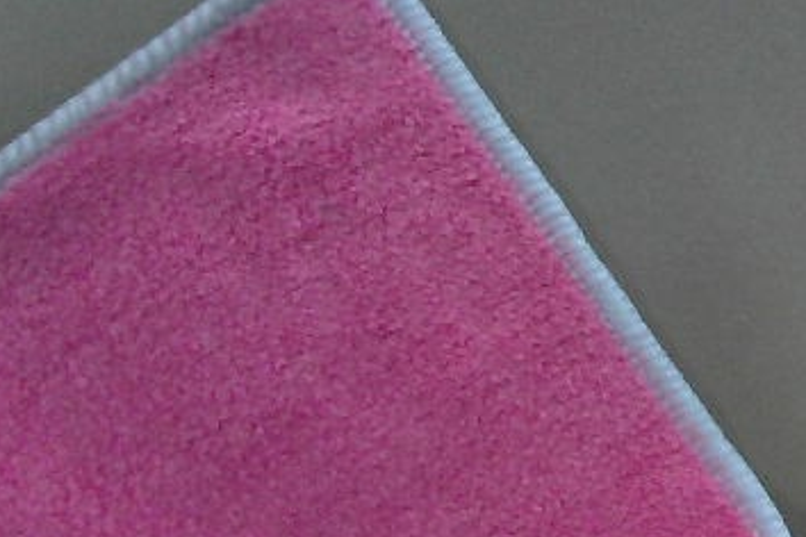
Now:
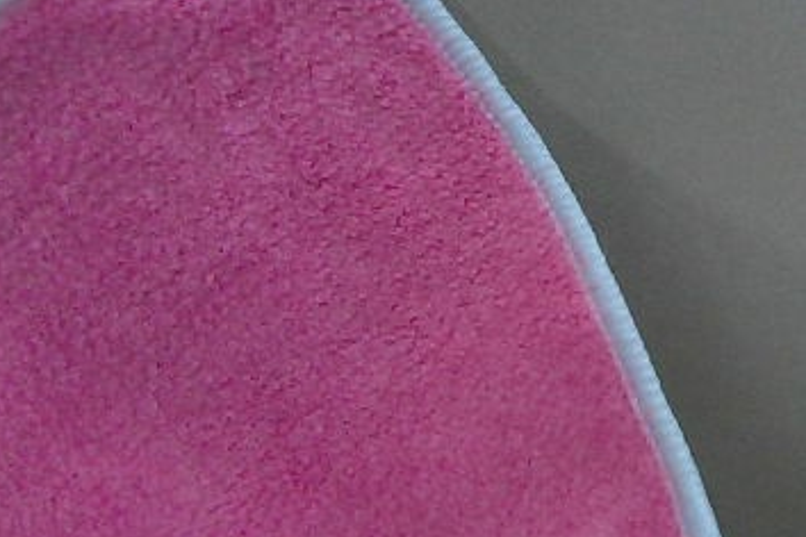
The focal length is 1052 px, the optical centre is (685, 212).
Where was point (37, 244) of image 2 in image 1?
[83, 382]
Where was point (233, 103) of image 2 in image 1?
[300, 246]
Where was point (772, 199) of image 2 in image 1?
out of view
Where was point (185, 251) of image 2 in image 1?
[236, 400]
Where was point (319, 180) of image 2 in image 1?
[385, 334]
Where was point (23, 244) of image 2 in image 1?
[68, 381]
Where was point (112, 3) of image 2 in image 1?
[183, 135]
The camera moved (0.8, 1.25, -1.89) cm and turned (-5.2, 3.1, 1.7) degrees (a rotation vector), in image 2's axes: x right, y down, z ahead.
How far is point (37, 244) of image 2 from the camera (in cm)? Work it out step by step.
In image 1: (83, 382)
Lens distortion: small
Corrected for the turn = (83, 382) rotated by (5.2, -3.1, -1.7) degrees = (17, 308)
Shift in y = 308 - 244 = 64 px
Pixels from centre = 308 - 212 = 96 px
Depth = (focal length × move down - pixels from centre × move ahead) / shift = (1052 × 1.25 - 96 × (-1.89)) / 64 = (1315 - (-181.44)) / 64 = 1496.44 / 64 = 23.4 cm
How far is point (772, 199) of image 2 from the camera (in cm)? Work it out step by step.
In image 1: out of view, so can't triangulate
Depth by eye ≈ 22.6 cm
